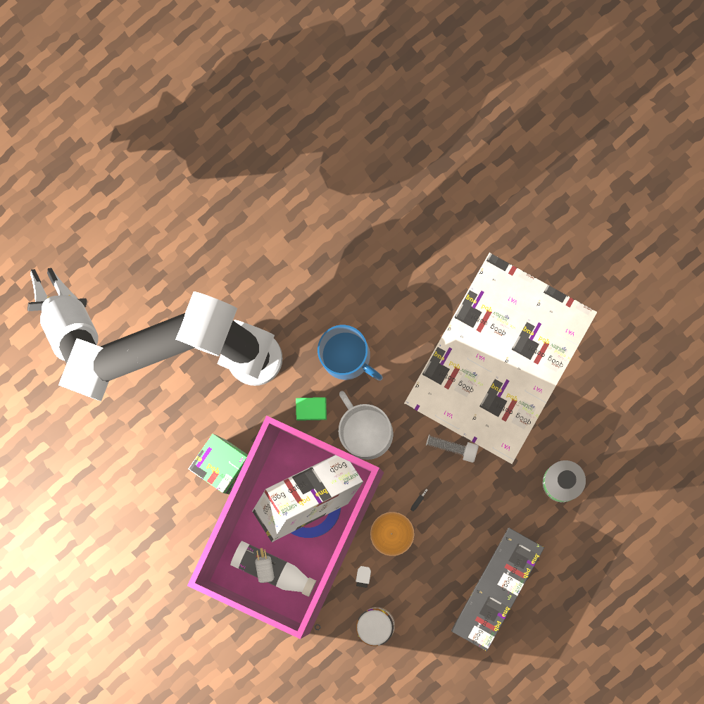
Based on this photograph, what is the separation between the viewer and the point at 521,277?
3724 millimetres

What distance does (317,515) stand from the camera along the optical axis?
3619 millimetres

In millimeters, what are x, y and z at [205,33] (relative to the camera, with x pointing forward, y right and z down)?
(3789, -255, -553)

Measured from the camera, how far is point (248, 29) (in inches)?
149.06

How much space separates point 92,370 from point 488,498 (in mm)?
761

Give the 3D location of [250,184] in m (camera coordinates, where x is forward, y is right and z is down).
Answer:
(3.761, -0.174, -0.290)

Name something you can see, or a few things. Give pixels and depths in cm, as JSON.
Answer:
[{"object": "box", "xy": [497, 589], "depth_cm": 360.5}, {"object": "charger", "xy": [264, 567], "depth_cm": 362.4}]

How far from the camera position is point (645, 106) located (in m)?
3.74

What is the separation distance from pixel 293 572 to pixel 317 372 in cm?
34.4

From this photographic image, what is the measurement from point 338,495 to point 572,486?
38.2cm

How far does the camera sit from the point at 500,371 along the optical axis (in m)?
3.71

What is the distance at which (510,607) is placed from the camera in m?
3.60

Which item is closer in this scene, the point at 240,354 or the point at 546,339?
the point at 240,354

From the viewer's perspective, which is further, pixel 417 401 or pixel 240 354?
pixel 417 401

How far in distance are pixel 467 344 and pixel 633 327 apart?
28.2cm

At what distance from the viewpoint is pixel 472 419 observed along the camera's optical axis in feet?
12.16

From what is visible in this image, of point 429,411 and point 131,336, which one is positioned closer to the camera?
point 131,336

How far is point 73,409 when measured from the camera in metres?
3.74
